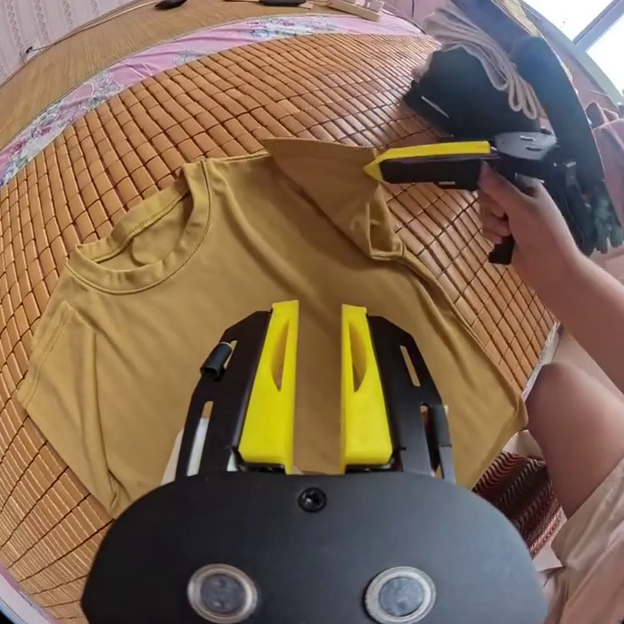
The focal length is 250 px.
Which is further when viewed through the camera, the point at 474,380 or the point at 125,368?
the point at 474,380

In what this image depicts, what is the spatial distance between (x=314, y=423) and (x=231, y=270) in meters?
0.197

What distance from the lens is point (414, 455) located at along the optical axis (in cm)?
6.0

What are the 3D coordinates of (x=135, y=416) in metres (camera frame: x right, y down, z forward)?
(-0.200, 0.119, 0.230)

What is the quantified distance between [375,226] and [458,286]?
15.5cm

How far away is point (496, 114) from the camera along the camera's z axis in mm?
293

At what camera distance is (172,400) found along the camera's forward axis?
0.795 feet

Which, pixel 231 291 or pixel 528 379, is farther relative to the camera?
pixel 528 379

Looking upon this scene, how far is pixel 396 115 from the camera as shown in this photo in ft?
1.262

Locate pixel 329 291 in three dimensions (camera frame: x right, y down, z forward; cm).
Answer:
(2.0, -2.5, 29.6)

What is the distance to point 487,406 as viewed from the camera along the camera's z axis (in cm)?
30.9

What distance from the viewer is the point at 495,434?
306mm

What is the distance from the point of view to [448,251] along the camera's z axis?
0.339 m

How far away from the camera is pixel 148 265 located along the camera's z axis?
0.259m

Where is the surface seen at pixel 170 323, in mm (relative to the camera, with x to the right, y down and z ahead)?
(-159, 13, 258)

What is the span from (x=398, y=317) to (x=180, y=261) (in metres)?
0.273

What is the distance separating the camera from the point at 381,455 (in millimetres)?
62

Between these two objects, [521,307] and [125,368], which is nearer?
[125,368]

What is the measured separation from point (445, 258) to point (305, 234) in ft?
0.686

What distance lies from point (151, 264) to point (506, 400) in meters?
0.544

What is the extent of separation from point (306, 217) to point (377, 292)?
0.132 metres
